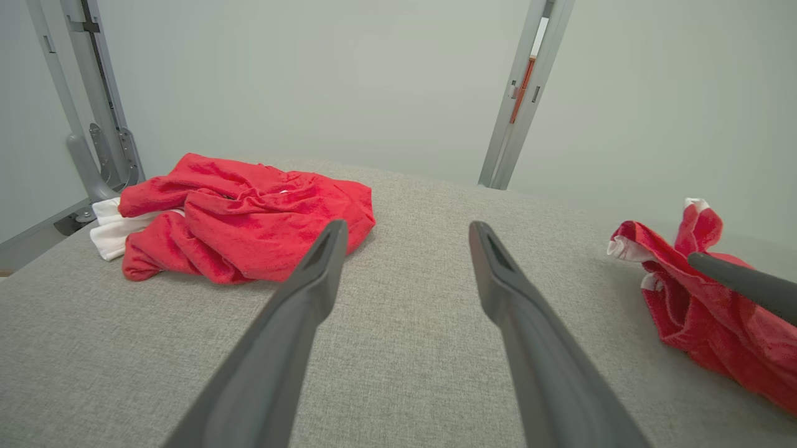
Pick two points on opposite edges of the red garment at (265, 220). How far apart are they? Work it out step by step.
True span: about 21.5 cm
Opposite edges: (123, 215), (374, 224)
Span in pixels = sqrt((374 - 123)^2 + (224 - 215)^2) = 251 px
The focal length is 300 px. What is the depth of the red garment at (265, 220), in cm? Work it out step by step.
Depth = focal length * true span / span in pixels = 300 * 21.5 / 251 = 25.7 cm
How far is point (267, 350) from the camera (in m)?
0.06
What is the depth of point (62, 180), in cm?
70.1
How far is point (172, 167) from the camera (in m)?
0.87
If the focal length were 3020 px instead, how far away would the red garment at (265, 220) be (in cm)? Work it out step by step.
Depth = focal length * true span / span in pixels = 3020 * 21.5 / 251 = 258.7 cm
